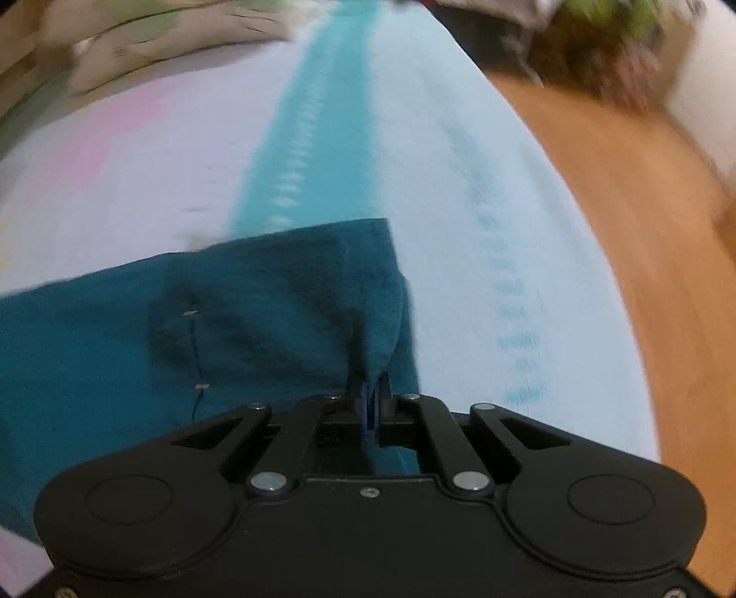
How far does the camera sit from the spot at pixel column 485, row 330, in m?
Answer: 0.215
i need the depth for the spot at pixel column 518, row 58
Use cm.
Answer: 131.6
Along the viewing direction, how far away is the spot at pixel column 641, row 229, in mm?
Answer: 1026
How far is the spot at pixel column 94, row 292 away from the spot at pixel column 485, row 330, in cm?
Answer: 27.4
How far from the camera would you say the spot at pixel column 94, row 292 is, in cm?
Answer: 18.6
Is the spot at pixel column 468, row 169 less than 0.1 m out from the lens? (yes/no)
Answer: no
